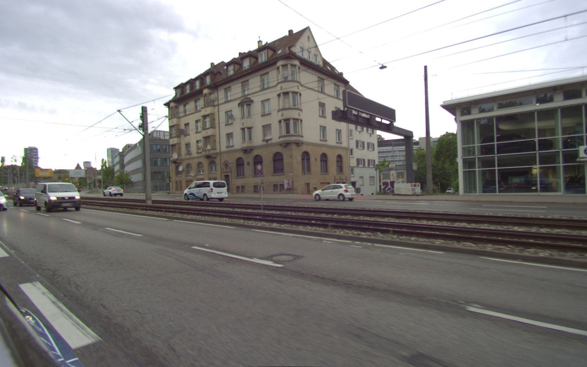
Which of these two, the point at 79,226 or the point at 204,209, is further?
the point at 204,209

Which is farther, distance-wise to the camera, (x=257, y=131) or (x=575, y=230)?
(x=257, y=131)

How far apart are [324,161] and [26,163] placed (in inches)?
2214

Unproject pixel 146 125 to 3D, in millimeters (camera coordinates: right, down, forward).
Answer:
(-11470, -4429, 24620)

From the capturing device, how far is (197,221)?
13.0m

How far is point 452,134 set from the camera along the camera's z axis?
176ft

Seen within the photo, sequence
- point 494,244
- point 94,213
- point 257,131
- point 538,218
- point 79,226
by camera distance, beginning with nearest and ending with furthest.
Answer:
point 494,244
point 538,218
point 79,226
point 94,213
point 257,131

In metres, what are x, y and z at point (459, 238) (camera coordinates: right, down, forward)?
(4.25, 1.35, 7.63)

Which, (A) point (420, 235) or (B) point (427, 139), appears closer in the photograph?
(A) point (420, 235)

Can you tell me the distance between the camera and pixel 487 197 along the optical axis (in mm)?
22896

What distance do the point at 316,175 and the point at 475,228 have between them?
31.5 m

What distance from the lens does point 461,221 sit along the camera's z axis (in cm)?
1075

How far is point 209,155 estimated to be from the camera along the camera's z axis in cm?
4586

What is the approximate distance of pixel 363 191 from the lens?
24.9 metres

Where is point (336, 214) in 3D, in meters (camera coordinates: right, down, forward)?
(2.19, 1.45, 14.13)

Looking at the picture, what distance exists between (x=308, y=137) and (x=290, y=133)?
4665 mm

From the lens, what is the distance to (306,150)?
38773 millimetres

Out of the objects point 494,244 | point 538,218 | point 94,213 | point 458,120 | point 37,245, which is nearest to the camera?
point 494,244

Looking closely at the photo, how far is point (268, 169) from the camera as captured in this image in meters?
39.1

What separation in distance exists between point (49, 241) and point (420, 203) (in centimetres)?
2053

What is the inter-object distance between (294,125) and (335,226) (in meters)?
28.5

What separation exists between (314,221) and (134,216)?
35.9 feet

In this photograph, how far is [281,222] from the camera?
38.0 feet
